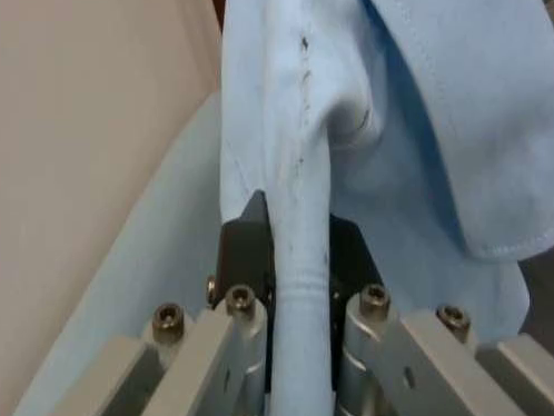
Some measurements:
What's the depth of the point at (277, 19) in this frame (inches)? 5.1 inches
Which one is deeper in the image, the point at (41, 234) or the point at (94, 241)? The point at (94, 241)
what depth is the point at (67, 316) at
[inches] 20.4 inches
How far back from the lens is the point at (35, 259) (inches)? 18.7 inches
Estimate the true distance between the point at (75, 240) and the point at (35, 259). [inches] 2.6 inches
